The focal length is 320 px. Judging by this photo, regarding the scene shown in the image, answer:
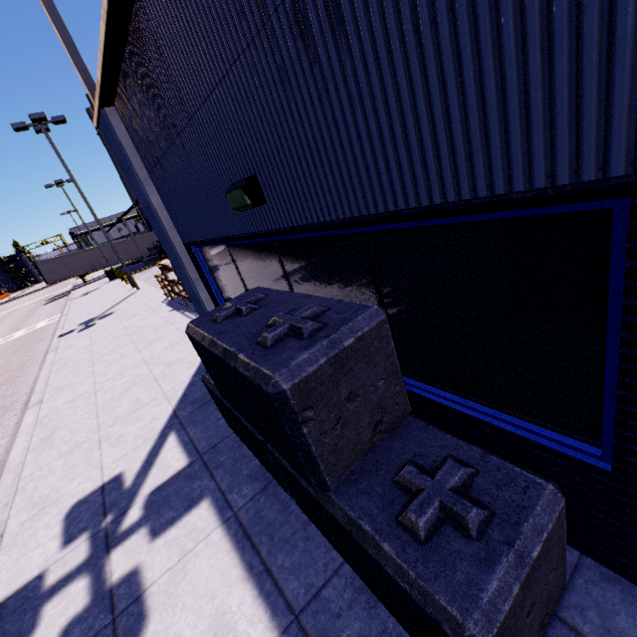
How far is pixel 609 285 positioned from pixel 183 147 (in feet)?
14.7

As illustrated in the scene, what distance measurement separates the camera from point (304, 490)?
2.47 m

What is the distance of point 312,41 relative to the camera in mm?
1878

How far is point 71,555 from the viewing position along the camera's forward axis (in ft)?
11.9

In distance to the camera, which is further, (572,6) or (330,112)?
(330,112)

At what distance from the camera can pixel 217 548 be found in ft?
10.3

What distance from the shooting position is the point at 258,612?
2.55 meters

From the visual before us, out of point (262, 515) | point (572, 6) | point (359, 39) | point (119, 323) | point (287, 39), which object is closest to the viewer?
point (572, 6)

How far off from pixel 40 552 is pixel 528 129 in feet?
19.9

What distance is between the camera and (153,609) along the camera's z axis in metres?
2.83

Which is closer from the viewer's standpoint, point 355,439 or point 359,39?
point 359,39

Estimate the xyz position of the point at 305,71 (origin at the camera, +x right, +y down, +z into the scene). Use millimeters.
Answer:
(-85, -1570, 2021)

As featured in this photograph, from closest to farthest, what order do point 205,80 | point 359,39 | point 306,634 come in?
1. point 359,39
2. point 306,634
3. point 205,80

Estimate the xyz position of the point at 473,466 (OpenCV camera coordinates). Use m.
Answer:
(0.98, 0.93, 2.01)

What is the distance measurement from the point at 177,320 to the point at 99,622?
9025 mm

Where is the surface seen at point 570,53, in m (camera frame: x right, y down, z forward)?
(0.88, -0.93, 1.12)

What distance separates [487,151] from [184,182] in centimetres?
434

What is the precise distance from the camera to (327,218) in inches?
101

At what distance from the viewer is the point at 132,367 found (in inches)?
329

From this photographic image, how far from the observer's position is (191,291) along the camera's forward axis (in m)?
6.93

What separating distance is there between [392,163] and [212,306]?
5.75m

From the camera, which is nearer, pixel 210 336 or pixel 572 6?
pixel 572 6

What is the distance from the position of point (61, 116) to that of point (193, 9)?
69.0ft
